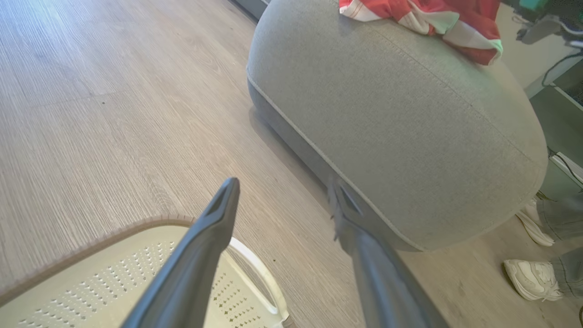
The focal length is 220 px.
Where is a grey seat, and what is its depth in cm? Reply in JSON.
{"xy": [396, 132], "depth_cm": 35.0}
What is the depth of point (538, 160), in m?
0.281
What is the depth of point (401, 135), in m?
0.347
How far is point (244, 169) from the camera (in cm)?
50.5
